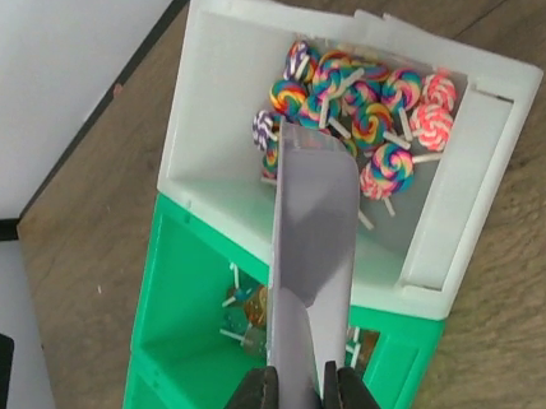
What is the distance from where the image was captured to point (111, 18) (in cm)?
46.5

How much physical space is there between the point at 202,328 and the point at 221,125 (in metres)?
0.152

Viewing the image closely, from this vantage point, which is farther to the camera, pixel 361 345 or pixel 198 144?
pixel 198 144

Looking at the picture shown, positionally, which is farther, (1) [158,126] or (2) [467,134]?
(1) [158,126]

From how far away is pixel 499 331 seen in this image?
245 millimetres

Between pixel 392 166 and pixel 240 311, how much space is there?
16.3 cm

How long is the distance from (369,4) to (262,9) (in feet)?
0.268

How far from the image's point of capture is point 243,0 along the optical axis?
0.834ft

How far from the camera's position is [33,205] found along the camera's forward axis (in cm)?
70.0

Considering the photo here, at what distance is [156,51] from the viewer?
459 mm

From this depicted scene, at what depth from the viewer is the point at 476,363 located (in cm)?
25.3

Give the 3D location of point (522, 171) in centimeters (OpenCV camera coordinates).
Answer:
(12.0, -1.6, 23.4)

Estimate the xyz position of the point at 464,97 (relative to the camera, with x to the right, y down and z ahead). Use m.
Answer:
(0.081, -0.045, 0.208)

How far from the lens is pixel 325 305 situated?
0.455 ft

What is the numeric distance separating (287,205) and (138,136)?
384 millimetres

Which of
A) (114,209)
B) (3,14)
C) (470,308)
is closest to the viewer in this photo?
(470,308)

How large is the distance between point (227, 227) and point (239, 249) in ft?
0.044

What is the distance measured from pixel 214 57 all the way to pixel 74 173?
1.196 feet

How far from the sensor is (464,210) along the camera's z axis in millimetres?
218

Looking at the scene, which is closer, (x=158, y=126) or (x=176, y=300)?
(x=176, y=300)

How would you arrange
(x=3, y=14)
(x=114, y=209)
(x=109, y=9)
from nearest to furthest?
(x=3, y=14) → (x=109, y=9) → (x=114, y=209)

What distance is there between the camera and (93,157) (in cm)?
55.9

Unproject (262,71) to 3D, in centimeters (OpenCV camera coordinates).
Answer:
(-0.7, -8.5, 32.0)
